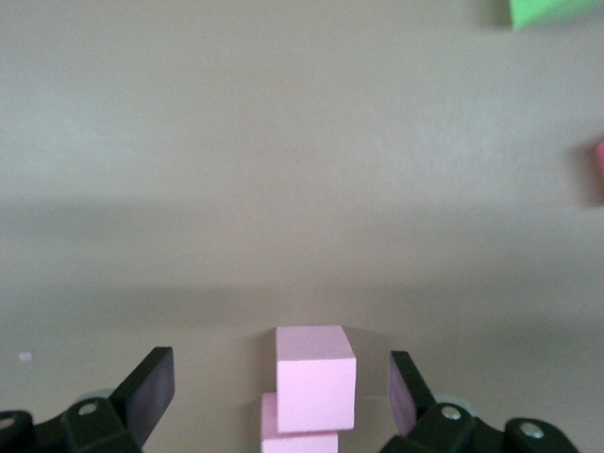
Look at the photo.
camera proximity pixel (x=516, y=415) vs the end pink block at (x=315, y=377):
the end pink block at (x=315, y=377)
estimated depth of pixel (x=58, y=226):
29.3 cm
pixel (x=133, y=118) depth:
29.0 cm
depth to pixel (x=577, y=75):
31.5 cm
